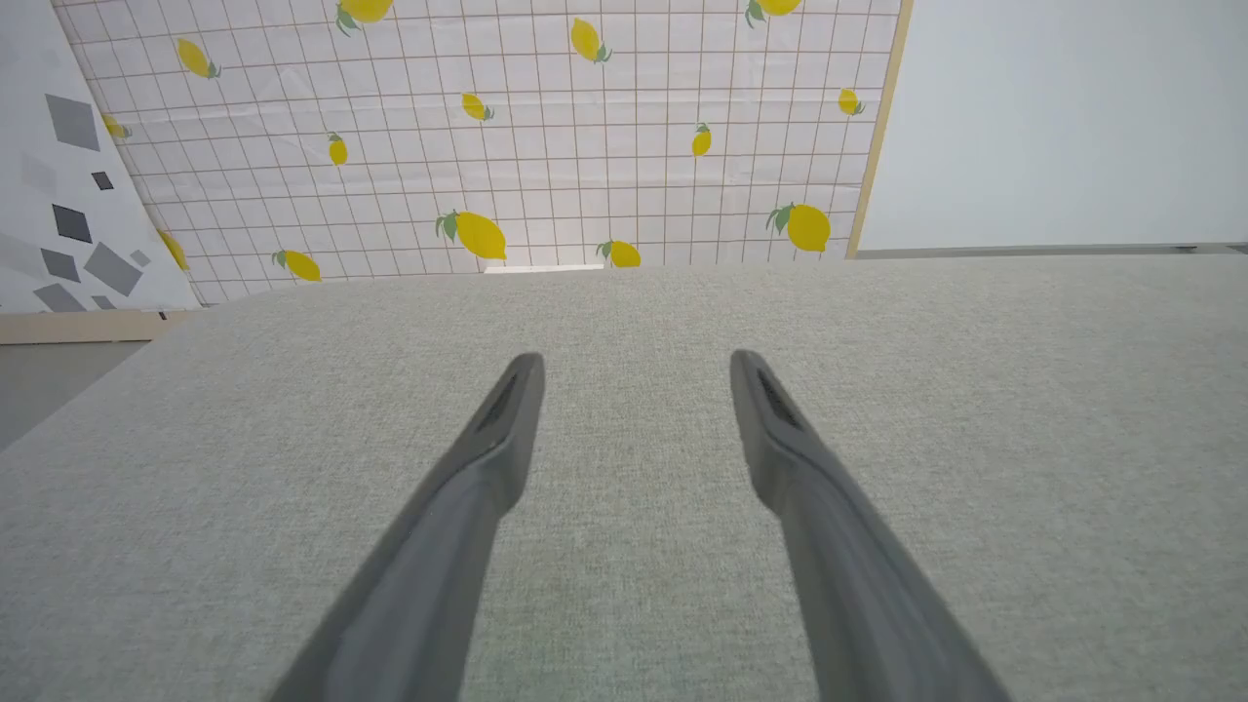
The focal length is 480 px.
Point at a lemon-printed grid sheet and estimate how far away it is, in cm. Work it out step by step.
Location: (546, 146)
Edge pixels: (118, 151), (869, 151)
Apparent size = 869 − 118 = 751 px
Physical size ≈ 126.2 cm
Depth = focal length × physical size ÷ apparent size = 480 × 126.2 ÷ 751 = 80.7 cm
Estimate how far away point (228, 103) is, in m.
0.730
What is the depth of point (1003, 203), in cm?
100.0
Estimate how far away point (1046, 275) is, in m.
0.336
